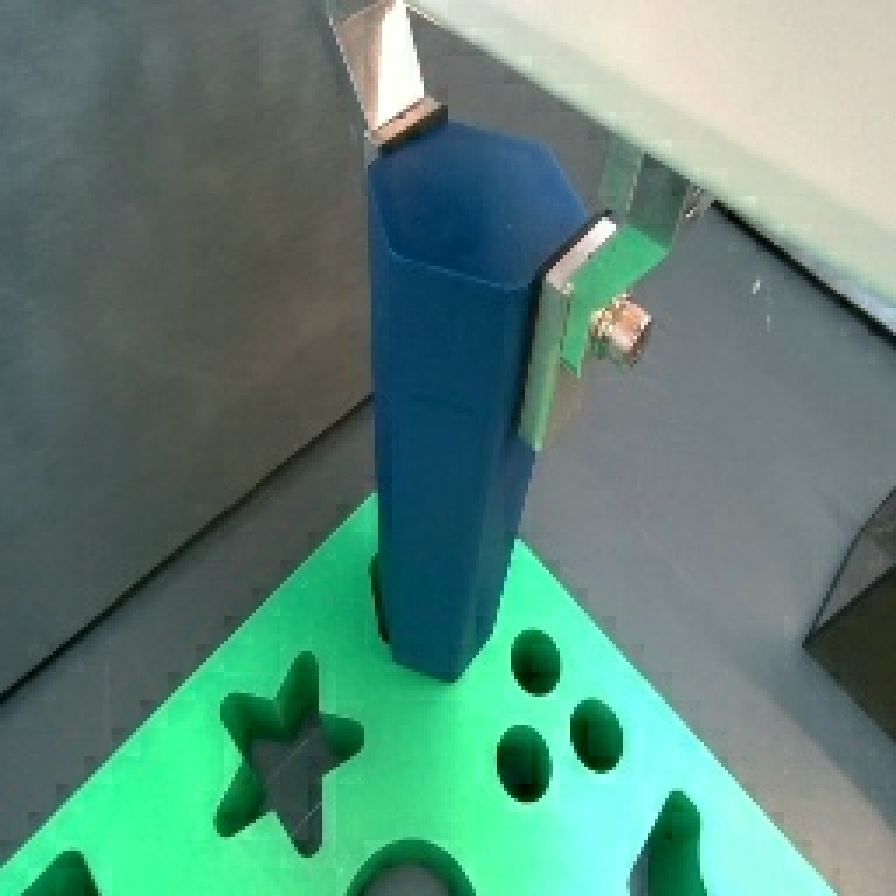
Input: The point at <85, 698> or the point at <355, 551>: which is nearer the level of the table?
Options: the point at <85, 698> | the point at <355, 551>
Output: the point at <85, 698>
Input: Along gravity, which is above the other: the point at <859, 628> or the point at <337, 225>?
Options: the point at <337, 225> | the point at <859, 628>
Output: the point at <337, 225>
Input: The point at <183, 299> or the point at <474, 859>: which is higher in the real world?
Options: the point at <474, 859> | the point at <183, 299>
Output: the point at <183, 299>
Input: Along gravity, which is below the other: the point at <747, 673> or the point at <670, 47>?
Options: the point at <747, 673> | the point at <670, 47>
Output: the point at <747, 673>
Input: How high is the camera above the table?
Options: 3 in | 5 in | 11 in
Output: 11 in
